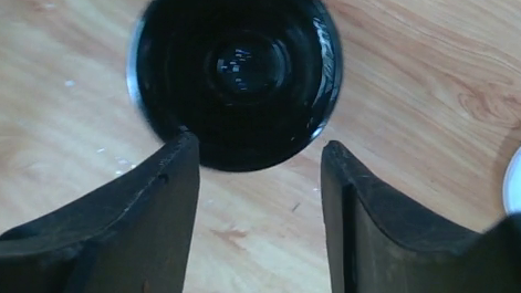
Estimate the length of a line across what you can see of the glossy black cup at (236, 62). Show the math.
Actual size ≈ 8.7 cm
Edge pixels: (148, 6), (326, 120)
Apparent size = √((326 - 148)² + (120 - 6)²) = 211 px
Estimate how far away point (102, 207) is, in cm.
8.8
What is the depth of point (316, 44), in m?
0.208
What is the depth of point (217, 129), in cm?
22.1
